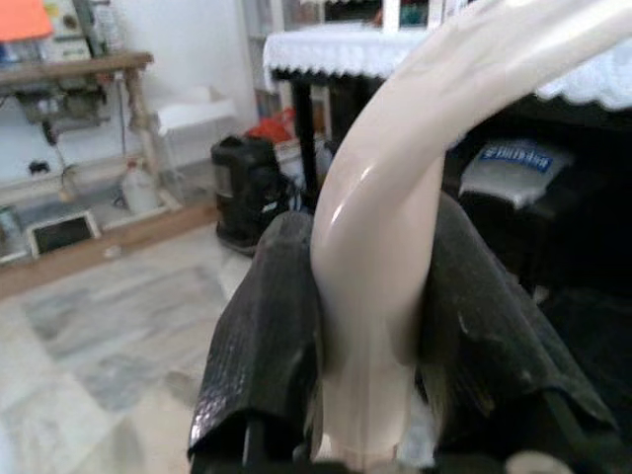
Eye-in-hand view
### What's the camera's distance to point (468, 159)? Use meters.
0.942 m

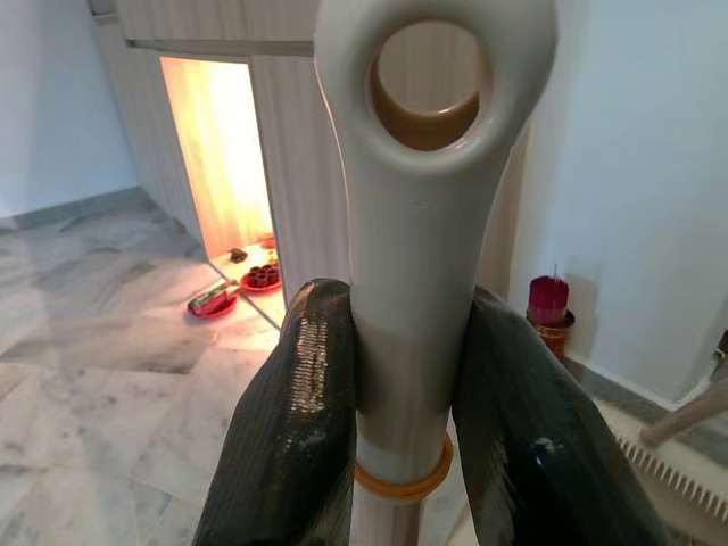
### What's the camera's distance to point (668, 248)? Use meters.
0.839 m

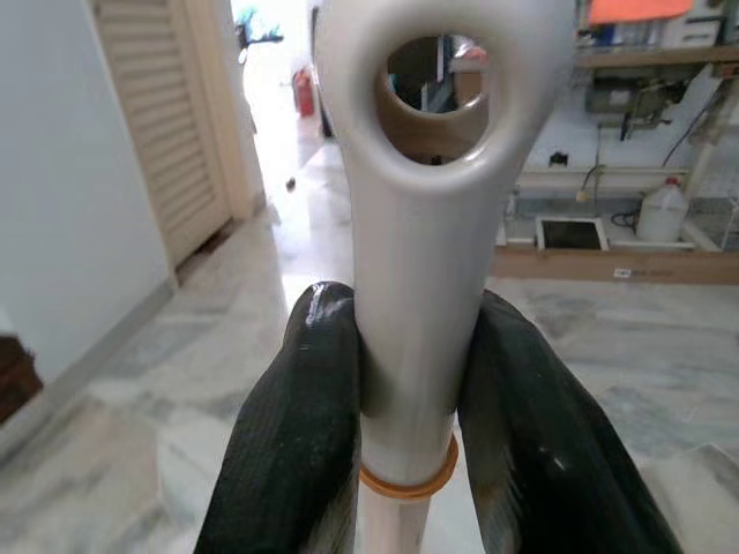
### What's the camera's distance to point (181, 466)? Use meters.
0.979 m

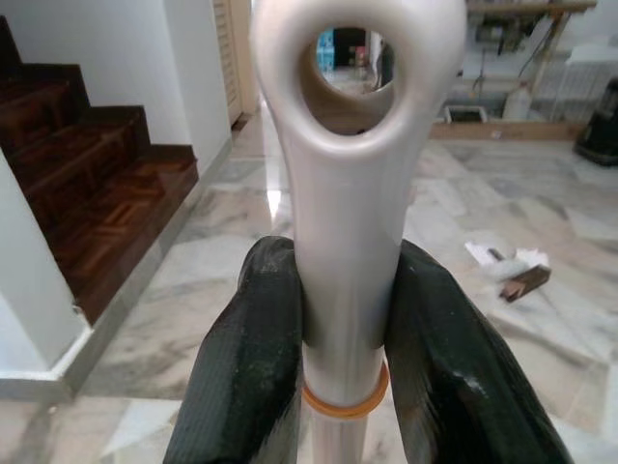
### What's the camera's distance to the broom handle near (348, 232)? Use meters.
0.067 m

